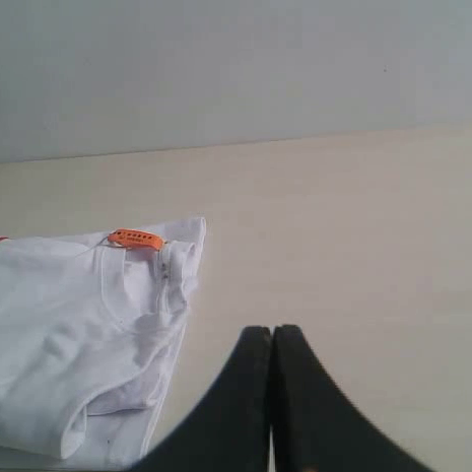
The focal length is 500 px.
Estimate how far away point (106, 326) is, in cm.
37.9
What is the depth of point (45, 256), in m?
0.44
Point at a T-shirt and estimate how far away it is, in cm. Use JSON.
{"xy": [58, 336], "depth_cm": 37.1}
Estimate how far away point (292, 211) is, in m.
0.52
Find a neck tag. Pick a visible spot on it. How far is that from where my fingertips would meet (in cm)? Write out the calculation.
Where the fingertips would meet: pixel (274, 366), depth: about 12.0 cm
Neck tag: pixel (135, 241), depth: about 44.9 cm
Forward = object depth - fingertip depth = 44.9 - 12.0 = 32.9 cm
Right of the fingertips: about -12.1 cm
Down from the fingertips: about -2.0 cm
Straight-line distance = sqrt(forward^2 + right^2 + down^2) = sqrt(32.9^2 + (-12.1)^2 + (-2.0)^2) = 35.1 cm
